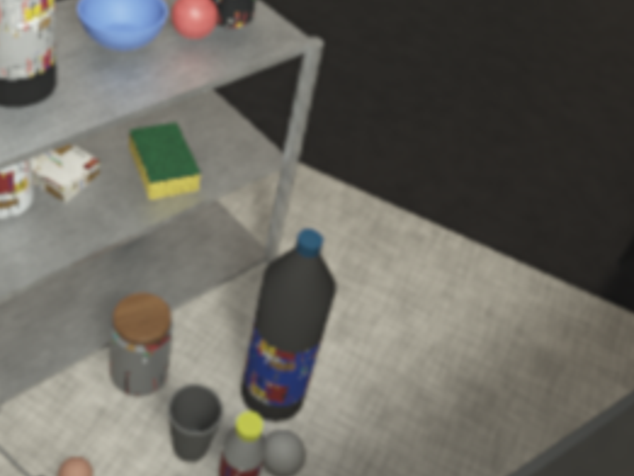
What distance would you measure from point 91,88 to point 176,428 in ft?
1.362

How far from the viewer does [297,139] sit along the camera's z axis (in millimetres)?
1131

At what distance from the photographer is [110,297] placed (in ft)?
3.965

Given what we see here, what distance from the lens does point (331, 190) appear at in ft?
4.776

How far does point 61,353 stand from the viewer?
1134 millimetres

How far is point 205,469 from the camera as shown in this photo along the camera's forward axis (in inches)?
42.53

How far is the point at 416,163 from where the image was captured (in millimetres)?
2469

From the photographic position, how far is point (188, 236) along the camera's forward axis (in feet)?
4.305

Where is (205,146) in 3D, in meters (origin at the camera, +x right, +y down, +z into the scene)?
(-0.157, -0.127, 1.160)

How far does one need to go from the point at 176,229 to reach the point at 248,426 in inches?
17.23

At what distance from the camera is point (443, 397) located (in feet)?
4.003

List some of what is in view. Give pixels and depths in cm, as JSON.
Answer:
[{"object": "bowl", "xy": [122, 15], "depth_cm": 97.9}, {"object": "cup", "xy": [193, 416], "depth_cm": 109.4}]

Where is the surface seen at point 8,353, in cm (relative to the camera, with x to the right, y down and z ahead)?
(-41.5, 15.6, 111.7)
